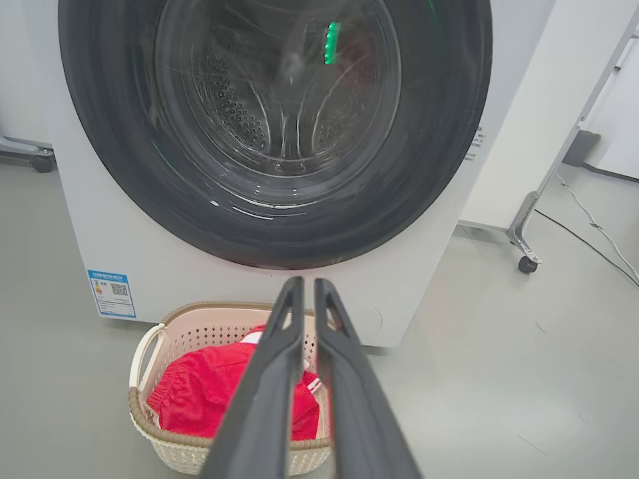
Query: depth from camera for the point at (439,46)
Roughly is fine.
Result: 35 centimetres
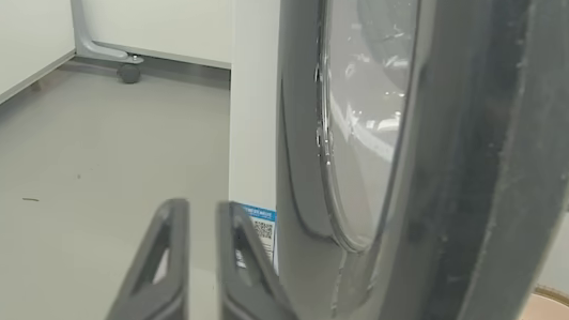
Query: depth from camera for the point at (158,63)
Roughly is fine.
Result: 144 centimetres
